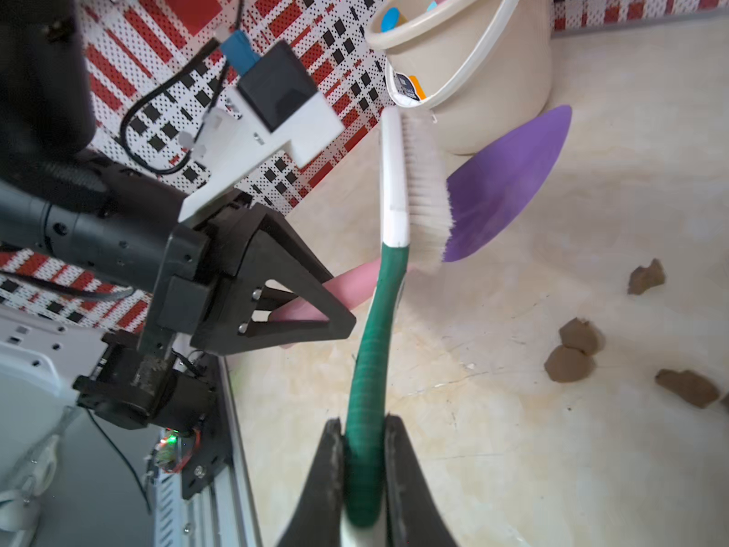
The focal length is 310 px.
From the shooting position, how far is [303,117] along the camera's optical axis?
0.481ft

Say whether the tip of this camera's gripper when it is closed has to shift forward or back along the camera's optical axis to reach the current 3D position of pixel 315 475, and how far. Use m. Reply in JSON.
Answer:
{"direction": "back", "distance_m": 0.024}

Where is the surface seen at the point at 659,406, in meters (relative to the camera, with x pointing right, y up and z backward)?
(0.191, -0.080, -0.201)

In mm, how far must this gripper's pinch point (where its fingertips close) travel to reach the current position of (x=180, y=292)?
98

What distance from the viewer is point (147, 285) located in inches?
6.26

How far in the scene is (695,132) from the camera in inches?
11.31

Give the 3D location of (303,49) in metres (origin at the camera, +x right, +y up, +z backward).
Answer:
(-0.117, 0.400, -0.576)

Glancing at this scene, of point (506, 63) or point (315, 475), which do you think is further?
point (506, 63)

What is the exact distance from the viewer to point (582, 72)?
415 mm

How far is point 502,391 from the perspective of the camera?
253 millimetres

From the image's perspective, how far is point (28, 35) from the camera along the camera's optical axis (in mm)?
99

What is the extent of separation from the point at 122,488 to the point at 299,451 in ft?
1.021

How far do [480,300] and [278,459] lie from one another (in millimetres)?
264

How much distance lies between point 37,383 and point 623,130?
648mm

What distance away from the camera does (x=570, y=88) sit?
0.410 meters

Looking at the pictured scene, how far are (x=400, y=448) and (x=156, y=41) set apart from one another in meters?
0.639

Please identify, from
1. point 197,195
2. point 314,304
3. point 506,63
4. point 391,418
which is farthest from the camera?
point 506,63

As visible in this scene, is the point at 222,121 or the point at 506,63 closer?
the point at 222,121

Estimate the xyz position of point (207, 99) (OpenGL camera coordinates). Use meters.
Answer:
(-0.278, 0.288, -0.534)

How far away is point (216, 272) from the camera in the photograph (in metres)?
0.149

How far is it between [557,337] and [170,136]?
0.633 m

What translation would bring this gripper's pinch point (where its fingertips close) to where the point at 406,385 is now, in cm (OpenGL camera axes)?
(4.1, -5.2, -20.3)

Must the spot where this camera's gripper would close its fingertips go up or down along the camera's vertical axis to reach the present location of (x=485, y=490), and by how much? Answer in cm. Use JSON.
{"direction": "down", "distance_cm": 9.7}

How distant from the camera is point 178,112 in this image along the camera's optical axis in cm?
52.0

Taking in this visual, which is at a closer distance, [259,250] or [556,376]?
[259,250]

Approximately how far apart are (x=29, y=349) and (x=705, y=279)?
0.573 m

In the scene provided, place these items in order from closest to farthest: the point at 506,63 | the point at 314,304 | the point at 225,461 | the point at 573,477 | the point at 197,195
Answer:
the point at 197,195, the point at 314,304, the point at 573,477, the point at 506,63, the point at 225,461
